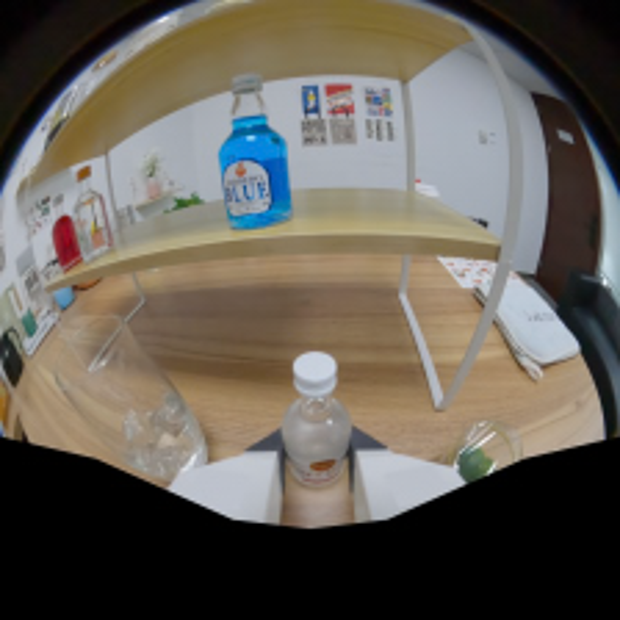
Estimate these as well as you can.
<question>Depth-wise, which is further back, the spot at <283, 242> or the spot at <112, 294>?</question>
<answer>the spot at <112, 294></answer>
<question>what depth is the spot at <366, 469> at</question>
<answer>77 millimeters</answer>
<question>Which of the two, the spot at <184, 200> or the spot at <125, 405>, is further from the camera?</question>
<answer>the spot at <184, 200></answer>
<question>the depth at the spot at <231, 447>?</question>
<answer>178 millimeters</answer>
<question>Give me the direct distance from the spot at <112, 294> to the spot at <184, 200>.</question>
<answer>981 millimeters</answer>
<question>Please tell me the depth of the spot at <482, 361> as seen from the camera.</question>
<answer>227 millimeters</answer>
